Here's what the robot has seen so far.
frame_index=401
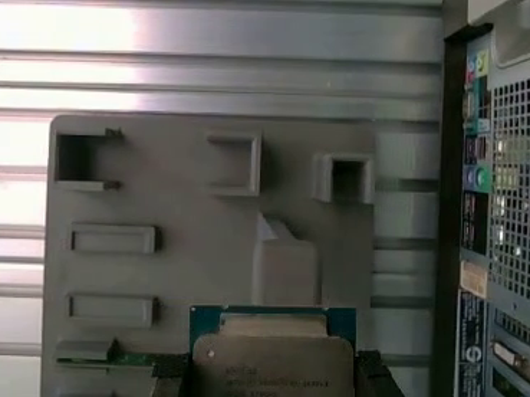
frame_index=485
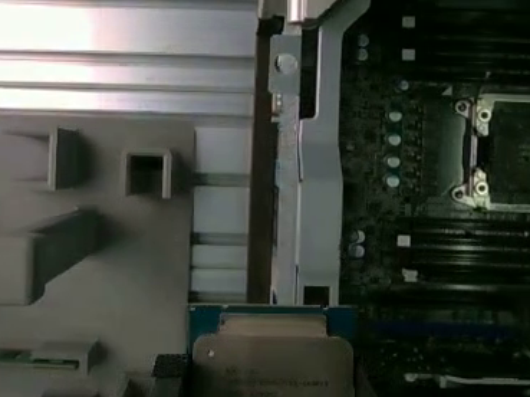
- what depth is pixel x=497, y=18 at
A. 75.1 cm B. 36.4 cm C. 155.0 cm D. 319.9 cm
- B. 36.4 cm
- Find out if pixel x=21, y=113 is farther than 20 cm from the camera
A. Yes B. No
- A. Yes
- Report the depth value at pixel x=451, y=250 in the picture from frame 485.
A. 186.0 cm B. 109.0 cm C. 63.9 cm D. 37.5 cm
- D. 37.5 cm
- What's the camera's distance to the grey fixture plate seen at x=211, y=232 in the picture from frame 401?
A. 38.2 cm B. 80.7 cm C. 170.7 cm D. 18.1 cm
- A. 38.2 cm
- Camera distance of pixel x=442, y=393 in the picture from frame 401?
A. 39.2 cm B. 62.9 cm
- A. 39.2 cm
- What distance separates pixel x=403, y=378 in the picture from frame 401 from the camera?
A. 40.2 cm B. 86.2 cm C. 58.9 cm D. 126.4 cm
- A. 40.2 cm
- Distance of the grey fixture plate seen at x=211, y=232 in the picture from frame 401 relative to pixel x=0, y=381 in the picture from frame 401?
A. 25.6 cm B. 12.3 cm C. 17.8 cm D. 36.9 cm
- C. 17.8 cm
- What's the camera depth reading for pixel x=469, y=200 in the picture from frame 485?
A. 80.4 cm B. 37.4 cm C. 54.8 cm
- B. 37.4 cm
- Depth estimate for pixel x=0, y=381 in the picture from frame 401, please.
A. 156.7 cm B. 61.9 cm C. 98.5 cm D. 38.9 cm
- D. 38.9 cm
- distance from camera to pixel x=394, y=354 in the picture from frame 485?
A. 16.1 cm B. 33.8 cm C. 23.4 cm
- B. 33.8 cm
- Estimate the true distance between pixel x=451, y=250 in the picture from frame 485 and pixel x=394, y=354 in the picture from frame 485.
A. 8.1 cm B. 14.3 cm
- A. 8.1 cm
